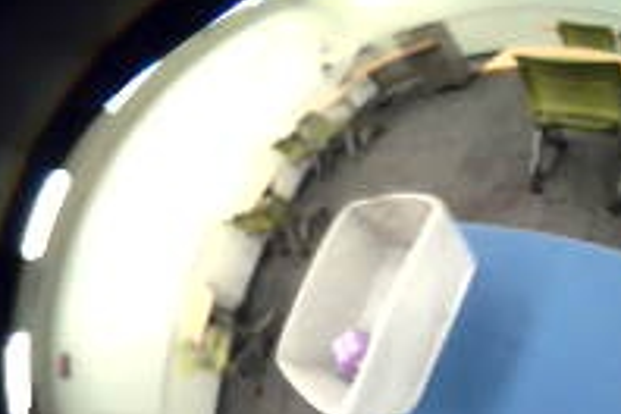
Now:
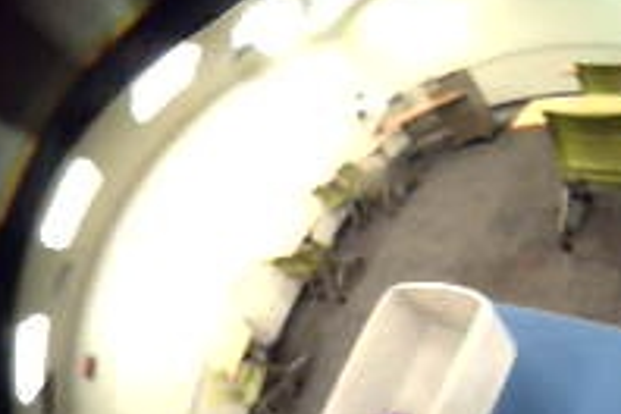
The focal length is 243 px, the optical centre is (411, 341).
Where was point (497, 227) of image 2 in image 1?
[465, 171]
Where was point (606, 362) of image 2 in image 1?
[573, 276]
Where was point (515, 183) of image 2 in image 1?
[486, 129]
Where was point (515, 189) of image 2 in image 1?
[485, 135]
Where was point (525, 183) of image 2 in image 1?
[495, 129]
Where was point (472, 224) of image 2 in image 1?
[439, 169]
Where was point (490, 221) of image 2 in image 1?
[459, 165]
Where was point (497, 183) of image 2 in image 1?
[466, 129]
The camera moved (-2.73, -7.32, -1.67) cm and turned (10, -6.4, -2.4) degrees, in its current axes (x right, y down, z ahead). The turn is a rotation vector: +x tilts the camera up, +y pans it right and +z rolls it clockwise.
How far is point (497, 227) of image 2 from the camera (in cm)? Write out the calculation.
Match in image 1: (465, 171)
Lens distortion: too large to triangulate
Estimated depth ≈ 157.4 cm
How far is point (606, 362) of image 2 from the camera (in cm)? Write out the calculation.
Match in image 1: (573, 276)
Lens distortion: too large to triangulate
Estimated depth ≈ 35.2 cm
